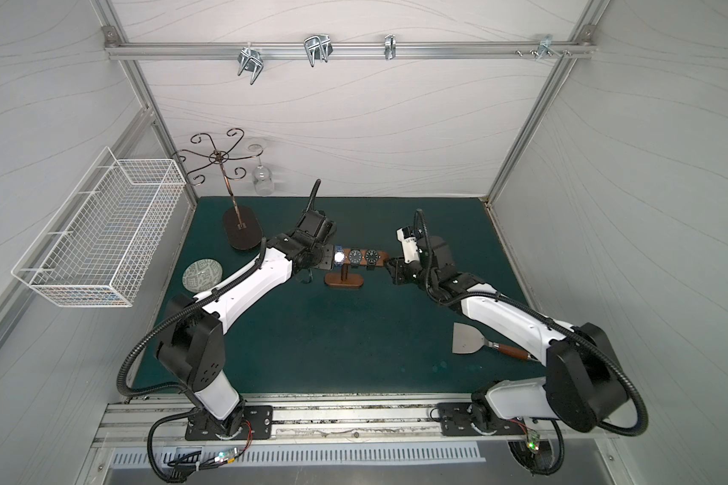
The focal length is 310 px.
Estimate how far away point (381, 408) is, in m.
0.78
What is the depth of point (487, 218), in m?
1.20
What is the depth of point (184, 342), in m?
0.47
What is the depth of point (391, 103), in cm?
95.5
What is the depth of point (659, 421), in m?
0.64
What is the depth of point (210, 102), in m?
0.96
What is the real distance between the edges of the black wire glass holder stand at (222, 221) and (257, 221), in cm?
12.7
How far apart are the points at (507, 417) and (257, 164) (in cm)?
88.3
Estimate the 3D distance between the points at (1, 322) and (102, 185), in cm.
33.6
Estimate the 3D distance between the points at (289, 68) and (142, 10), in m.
0.38
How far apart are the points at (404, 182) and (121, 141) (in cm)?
92.1
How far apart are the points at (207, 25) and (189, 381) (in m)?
0.82
